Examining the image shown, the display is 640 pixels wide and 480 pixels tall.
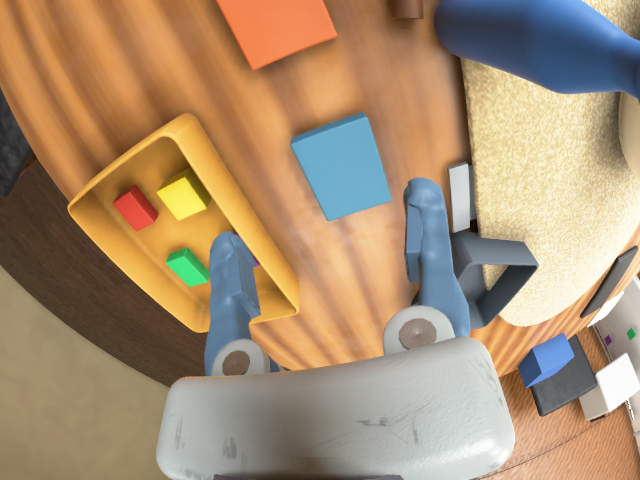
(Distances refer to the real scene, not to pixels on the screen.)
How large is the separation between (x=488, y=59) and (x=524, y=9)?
48mm

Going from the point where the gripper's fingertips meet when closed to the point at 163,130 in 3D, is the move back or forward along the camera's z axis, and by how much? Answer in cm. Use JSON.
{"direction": "forward", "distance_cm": 2.8}

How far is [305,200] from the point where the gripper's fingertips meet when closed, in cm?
12.5

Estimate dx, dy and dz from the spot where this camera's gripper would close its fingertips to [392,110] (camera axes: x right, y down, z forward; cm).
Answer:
(5.4, -9.1, 6.7)

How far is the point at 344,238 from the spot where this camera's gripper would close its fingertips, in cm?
15.7

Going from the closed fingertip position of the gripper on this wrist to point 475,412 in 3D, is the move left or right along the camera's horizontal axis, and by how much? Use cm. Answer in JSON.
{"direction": "right", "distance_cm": 2.3}

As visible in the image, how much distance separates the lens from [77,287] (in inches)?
61.81

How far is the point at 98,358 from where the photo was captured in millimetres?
2285

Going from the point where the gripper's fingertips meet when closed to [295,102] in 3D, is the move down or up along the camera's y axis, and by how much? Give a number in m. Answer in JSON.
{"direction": "up", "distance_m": 0.093}

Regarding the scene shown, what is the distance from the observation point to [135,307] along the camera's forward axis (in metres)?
1.726

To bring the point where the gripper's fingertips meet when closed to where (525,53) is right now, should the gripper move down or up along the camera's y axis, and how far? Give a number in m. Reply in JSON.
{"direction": "up", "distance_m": 0.071}

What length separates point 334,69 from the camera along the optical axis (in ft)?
0.551

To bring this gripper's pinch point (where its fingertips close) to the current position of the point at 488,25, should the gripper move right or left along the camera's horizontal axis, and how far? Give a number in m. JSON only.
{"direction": "right", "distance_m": 0.081}

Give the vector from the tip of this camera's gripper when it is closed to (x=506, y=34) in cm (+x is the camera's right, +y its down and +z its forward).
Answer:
(8.2, -8.4, -4.4)

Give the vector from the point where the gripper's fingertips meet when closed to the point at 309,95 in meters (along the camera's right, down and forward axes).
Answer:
(-0.009, -0.097, 0.058)

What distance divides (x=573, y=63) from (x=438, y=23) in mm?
111

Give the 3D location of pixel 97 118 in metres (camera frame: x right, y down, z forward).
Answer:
(-0.193, -0.106, 0.168)

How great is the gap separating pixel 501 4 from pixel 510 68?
0.034 metres

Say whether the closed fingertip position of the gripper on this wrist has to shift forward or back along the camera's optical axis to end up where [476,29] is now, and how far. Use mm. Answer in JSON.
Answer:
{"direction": "back", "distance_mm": 25}

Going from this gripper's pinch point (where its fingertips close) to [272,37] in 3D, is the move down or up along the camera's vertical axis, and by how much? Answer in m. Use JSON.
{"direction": "up", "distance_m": 0.119}
